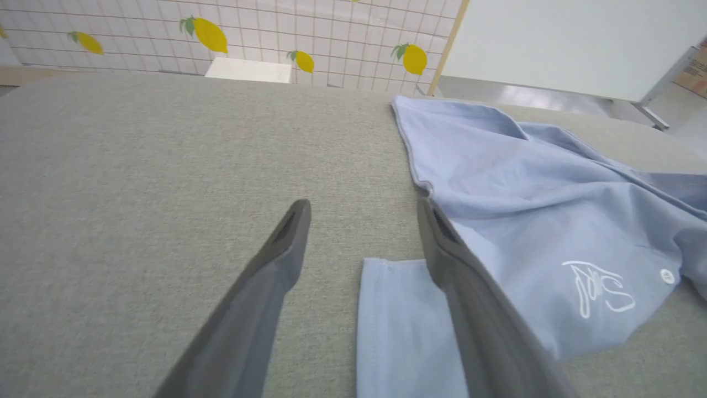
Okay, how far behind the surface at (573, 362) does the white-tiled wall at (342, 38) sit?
The white-tiled wall at (342, 38) is 587 mm farther back.
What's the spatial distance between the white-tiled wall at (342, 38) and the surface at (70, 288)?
approx 794 mm
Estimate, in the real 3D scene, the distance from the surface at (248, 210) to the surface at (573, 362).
It's about 260 mm.
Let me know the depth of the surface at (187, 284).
171 mm, roughly.
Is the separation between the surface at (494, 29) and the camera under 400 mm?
no
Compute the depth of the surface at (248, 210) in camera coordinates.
Roughly 210 mm.
